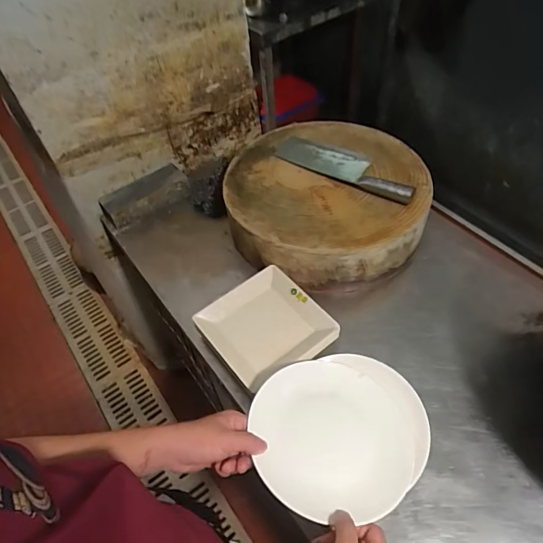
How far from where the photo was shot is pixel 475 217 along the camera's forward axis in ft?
6.931

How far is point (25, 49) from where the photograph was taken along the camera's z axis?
77.0 cm

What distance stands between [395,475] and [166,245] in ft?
2.180

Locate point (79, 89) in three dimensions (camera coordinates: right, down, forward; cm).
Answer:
(-38.7, -36.8, 85.3)

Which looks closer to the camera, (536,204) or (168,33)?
(168,33)

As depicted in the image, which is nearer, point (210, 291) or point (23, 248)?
point (210, 291)

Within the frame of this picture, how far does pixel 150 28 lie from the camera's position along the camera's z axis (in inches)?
34.01

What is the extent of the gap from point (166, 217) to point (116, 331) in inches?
39.23

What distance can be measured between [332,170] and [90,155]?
0.538m

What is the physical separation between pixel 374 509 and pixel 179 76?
0.948m

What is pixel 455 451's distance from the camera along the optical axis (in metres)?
0.632

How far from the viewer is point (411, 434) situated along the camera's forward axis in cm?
60.7

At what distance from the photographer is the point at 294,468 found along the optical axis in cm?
53.8

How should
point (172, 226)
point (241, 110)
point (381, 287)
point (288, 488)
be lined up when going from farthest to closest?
point (241, 110) > point (172, 226) > point (381, 287) > point (288, 488)

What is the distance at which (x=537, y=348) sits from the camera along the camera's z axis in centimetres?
71.8

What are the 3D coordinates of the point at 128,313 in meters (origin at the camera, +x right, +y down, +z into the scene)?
(-0.476, 0.141, 1.413)

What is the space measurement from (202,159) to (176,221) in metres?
0.226

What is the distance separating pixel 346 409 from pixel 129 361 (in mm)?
1347

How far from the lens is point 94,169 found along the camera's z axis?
3.169ft

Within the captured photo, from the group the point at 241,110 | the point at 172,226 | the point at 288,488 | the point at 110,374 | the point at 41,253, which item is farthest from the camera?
the point at 41,253

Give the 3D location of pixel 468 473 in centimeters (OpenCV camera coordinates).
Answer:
(28.5, 29.2, 61.2)

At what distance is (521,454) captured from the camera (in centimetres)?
61.8

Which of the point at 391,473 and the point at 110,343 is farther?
the point at 110,343
